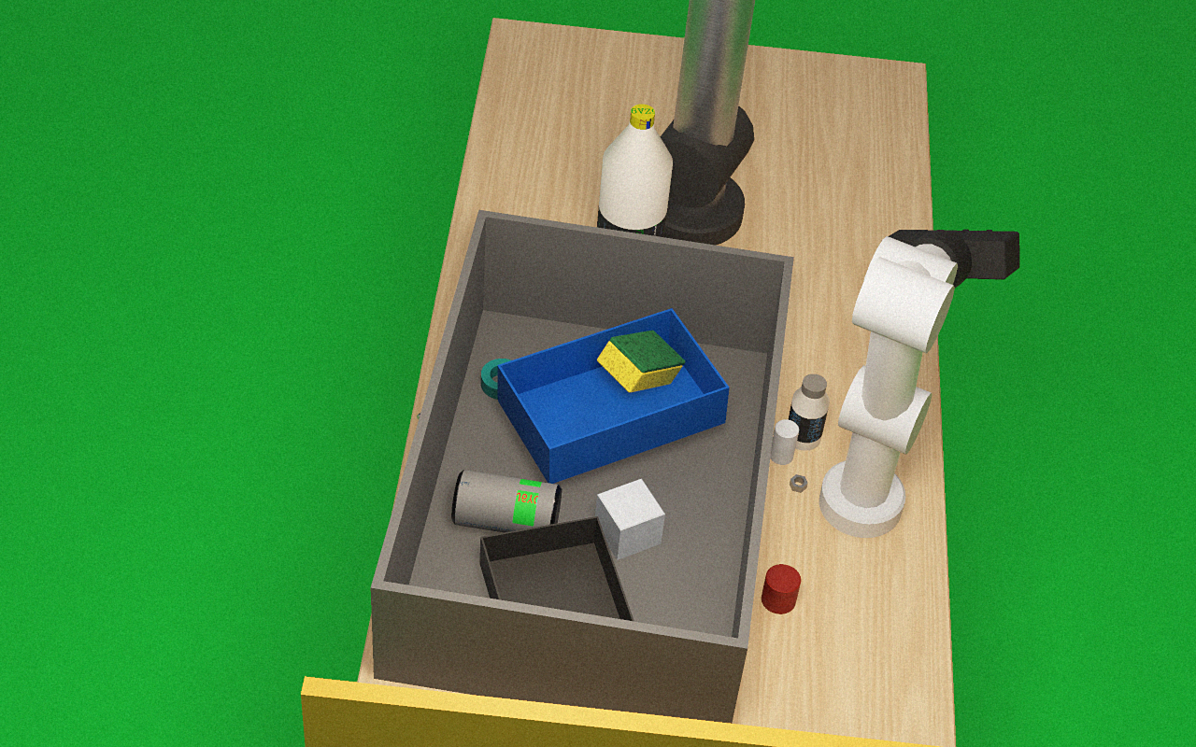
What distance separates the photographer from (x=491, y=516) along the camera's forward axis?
228.6cm

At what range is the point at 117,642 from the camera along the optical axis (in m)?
3.10

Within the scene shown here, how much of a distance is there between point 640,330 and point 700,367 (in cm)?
9.2

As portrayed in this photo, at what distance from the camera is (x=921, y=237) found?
225.4 centimetres

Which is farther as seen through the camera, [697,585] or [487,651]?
[697,585]

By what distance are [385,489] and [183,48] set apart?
1280 millimetres

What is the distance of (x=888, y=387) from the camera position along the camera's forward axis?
2.16 m

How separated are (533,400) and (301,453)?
42.11 inches

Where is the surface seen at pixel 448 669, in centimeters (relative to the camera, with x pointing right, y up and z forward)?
(-16.3, -32.5, 214.6)

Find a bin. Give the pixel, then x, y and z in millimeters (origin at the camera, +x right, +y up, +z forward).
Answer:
[597, 410], at (-1, -45, 2407)

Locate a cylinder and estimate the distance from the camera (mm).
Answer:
(780, 588), 2246 mm

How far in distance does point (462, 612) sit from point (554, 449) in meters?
0.29

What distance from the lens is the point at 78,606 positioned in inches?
123.68

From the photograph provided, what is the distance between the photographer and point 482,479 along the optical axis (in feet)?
7.54

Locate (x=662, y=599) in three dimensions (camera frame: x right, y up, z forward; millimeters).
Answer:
(74, -264, 2276)

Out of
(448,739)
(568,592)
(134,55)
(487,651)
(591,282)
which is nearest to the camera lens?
(448,739)

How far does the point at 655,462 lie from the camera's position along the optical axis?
2418mm

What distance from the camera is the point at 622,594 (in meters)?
2.22

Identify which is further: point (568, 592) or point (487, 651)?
point (568, 592)
